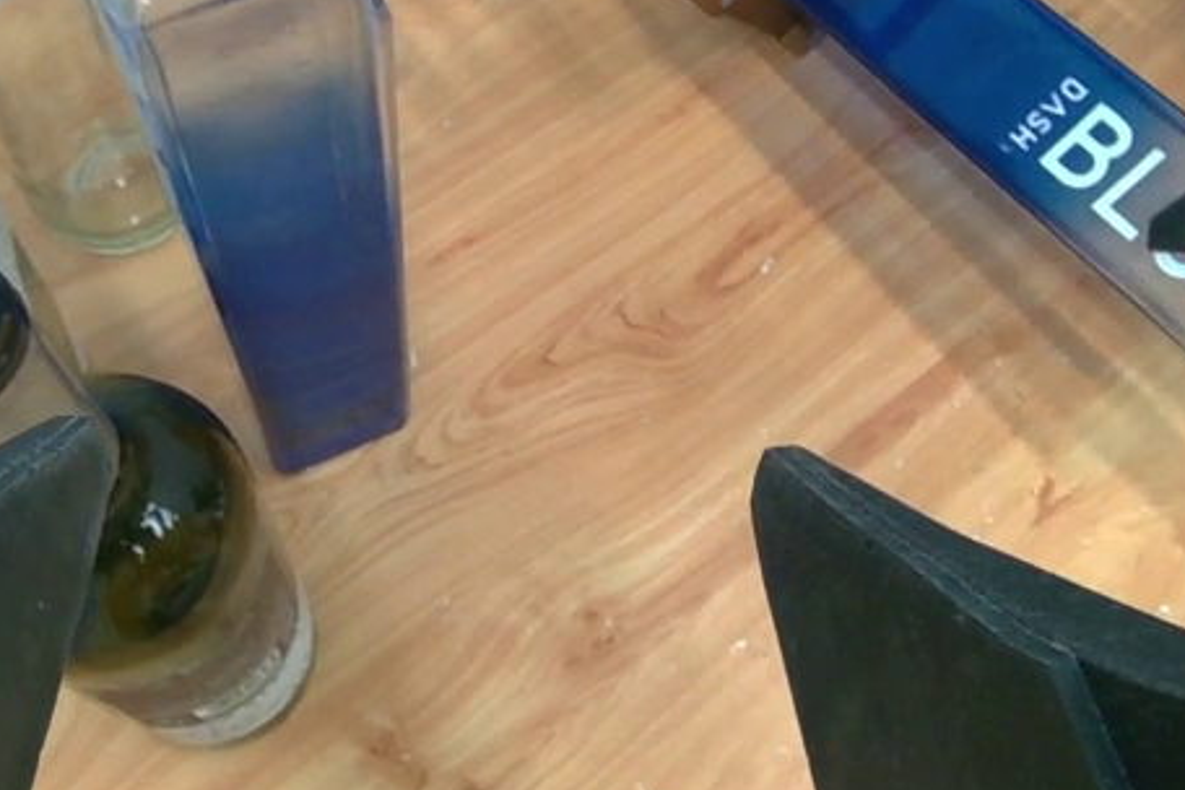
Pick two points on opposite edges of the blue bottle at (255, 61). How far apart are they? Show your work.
Real size ≈ 5.8 cm
Opposite edges: (141, 106), (386, 11)
Size in the image = √((386 - 141)² + (106 - 11)²) = 263 px
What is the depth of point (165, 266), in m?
0.506
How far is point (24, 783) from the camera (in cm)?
12.6
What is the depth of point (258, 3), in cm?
22.8
